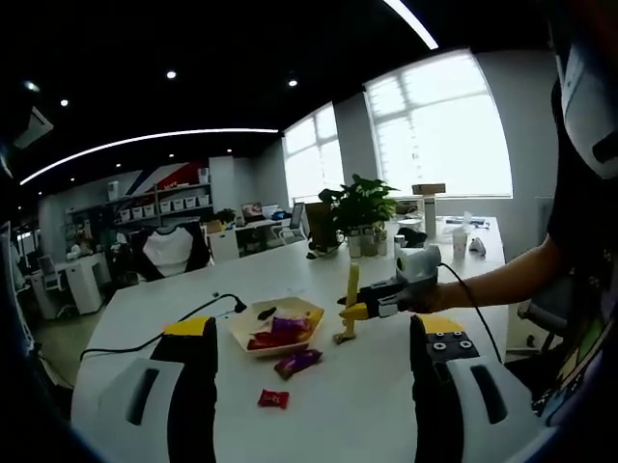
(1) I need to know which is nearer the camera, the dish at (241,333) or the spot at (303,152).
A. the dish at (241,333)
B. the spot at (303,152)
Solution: A
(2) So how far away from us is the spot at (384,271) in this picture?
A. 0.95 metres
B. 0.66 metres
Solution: B
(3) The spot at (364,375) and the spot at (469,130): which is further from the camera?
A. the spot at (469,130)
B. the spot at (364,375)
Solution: A
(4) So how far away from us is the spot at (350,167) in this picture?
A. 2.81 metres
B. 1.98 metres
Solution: A
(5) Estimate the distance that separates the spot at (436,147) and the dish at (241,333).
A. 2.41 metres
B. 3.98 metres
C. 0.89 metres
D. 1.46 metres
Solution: A
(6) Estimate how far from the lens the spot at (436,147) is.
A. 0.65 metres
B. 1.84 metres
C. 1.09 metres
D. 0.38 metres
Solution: B
